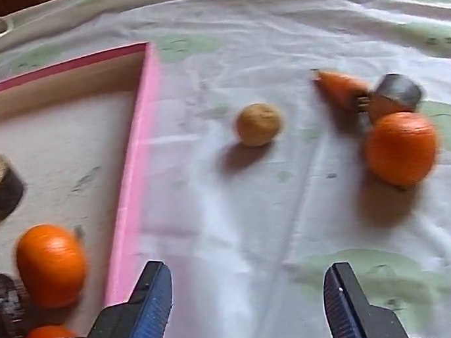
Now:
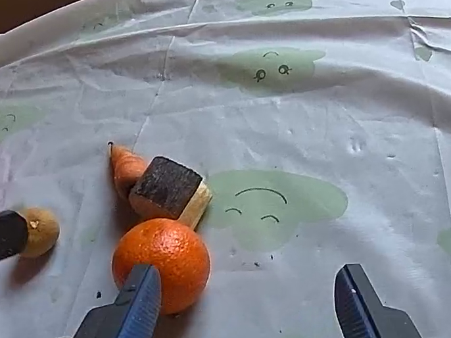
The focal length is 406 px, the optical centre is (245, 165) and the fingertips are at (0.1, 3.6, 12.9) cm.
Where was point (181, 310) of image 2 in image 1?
[412, 185]
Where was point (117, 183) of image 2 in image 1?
[339, 95]
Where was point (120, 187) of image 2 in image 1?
[345, 97]
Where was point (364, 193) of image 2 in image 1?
out of view
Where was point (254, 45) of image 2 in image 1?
[421, 20]
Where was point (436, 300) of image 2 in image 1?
out of view
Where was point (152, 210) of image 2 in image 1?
[397, 108]
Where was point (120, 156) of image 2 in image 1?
[334, 78]
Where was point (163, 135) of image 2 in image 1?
[361, 72]
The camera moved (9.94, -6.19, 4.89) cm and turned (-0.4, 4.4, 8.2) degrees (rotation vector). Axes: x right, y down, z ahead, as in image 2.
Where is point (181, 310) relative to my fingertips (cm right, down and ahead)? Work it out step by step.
Match in image 1: (412, 185)
Lens distortion: too large to triangulate
Estimated depth ≈ 15.3 cm
Right of the camera ≈ -2.6 cm
Down from the camera ≈ 5.8 cm
Offset = (right, down, depth) − fingertips = (-2.6, 5.8, 15.3) − (0.1, 3.6, 12.9) = (-2.7, 2.2, 2.4) cm
Would the fingertips close on that exact spot? no
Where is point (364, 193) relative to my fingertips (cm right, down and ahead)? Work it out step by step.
Match in image 1: out of view, so can't triangulate
Estimated depth ≈ 17.8 cm
Right of the camera ≈ 5.4 cm
Down from the camera ≈ 1.2 cm
Offset = (right, down, depth) − fingertips = (5.4, 1.2, 17.8) − (0.1, 3.6, 12.9) = (5.3, -2.4, 4.9) cm
Would the fingertips close on that exact spot? no
